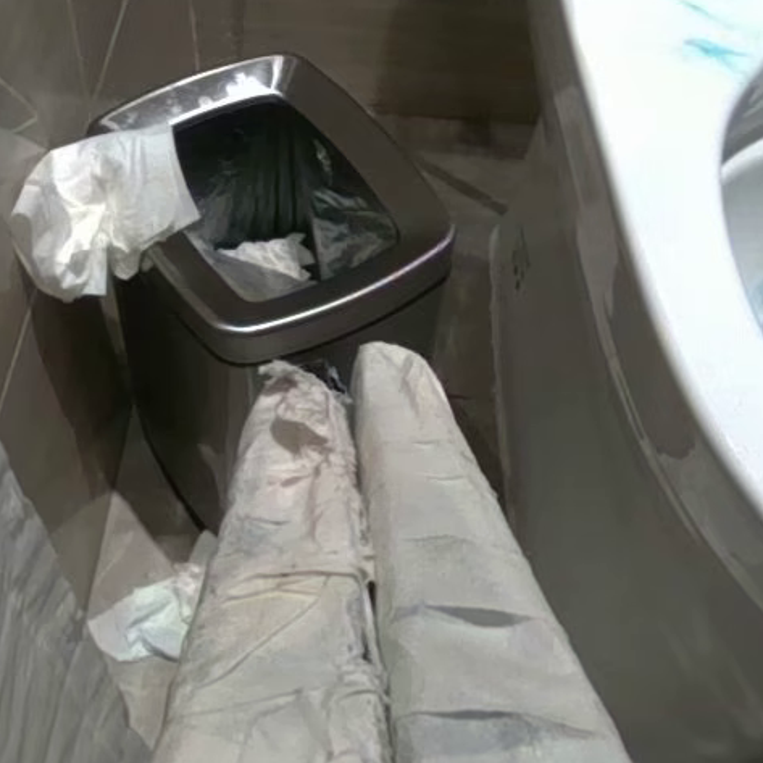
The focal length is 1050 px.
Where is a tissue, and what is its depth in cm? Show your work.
Position in the image: (104, 202)
Edge pixels: (15, 243), (186, 185)
Size in the image = sqrt((186 - 15)**2 + (243 - 185)**2) = 181 px
True size ~ 10.3 cm
Depth = focal length * true size / size in the image = 1050 * 10.3 / 181 = 59.8 cm
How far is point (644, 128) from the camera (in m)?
0.495
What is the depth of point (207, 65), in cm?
108.0
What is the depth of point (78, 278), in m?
0.620
